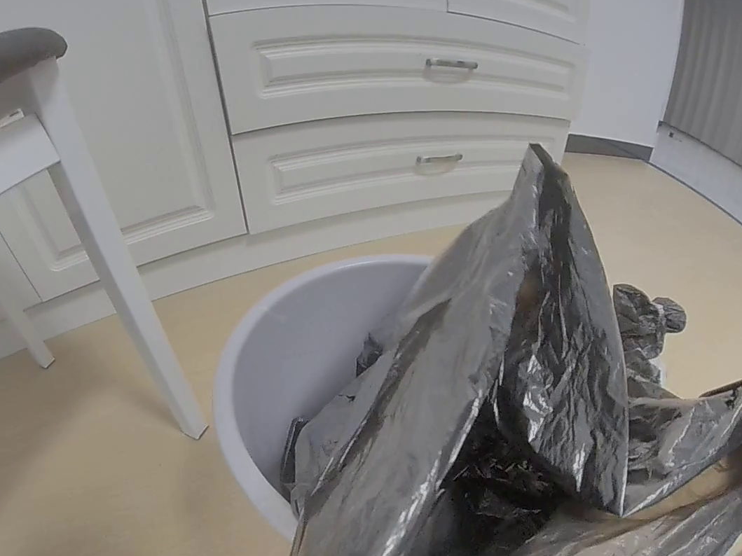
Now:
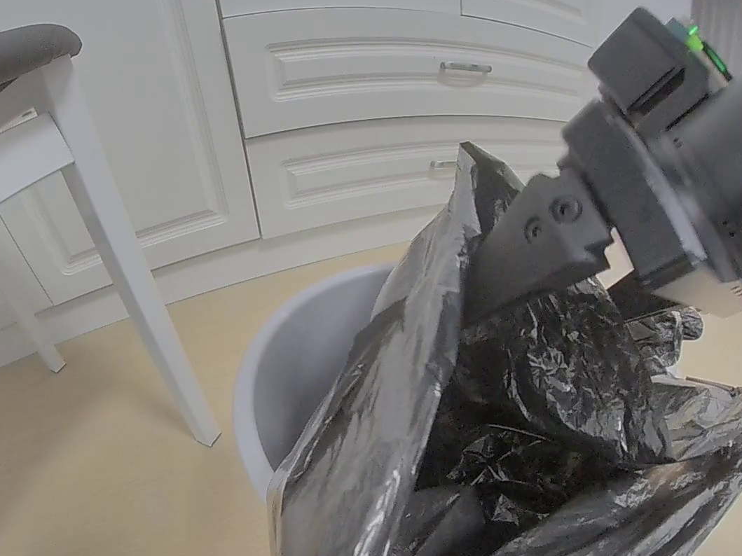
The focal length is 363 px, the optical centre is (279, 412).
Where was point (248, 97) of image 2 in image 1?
[234, 94]
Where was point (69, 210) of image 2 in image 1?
[57, 206]
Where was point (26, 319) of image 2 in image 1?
[14, 316]
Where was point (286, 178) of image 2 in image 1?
[273, 173]
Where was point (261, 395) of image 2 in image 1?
[241, 386]
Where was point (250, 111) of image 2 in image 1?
[236, 108]
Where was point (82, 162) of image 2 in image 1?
[67, 161]
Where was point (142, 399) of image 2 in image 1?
[130, 394]
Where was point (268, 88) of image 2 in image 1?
[254, 85]
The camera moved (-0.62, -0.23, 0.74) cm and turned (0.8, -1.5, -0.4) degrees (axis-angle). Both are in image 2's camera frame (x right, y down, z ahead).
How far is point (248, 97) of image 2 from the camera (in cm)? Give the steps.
Match in image 1: (234, 94)
Lens distortion: too large to triangulate
Estimated depth ≈ 42.4 cm
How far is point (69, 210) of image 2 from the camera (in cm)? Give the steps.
Match in image 1: (57, 206)
Lens distortion: too large to triangulate
Estimated depth ≈ 47.8 cm
